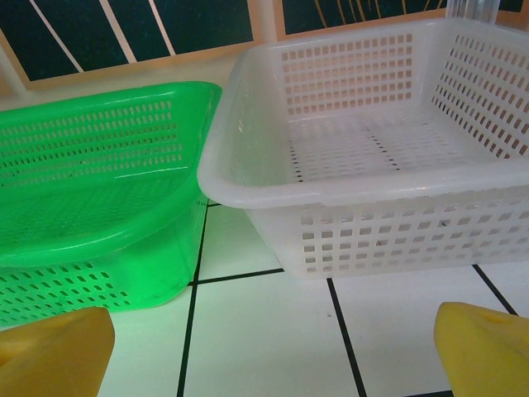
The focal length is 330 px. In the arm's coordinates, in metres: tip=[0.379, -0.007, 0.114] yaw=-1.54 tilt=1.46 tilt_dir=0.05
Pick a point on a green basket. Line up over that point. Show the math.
Green basket: pixel (91, 190)
Where the gripper would land: below the picture
Offset right in the picture ≈ -0.223 m
Offset up in the picture ≈ 0.268 m
Picture right, in the arm's axes = (cos(yaw), sin(yaw)) = (cos(-1.54), sin(-1.54)) = (0.031, -1.000)
Picture up, in the arm's axes = (-sin(yaw), cos(yaw)) = (1.000, 0.031)
Move = offset right × picture right + offset up × picture up = -0.223 × (0.031, -1.000) + 0.268 × (1.000, 0.031) = (0.261, 0.231) m
New position = tip + move = (0.379, -0.007) + (0.261, 0.231) = (0.640, 0.224) m
Distance to move = √(0.261² + 0.231²) = 0.349 m
Lined up before the move (within 0.02 m)? 0.349 ≥ 0.02, so no
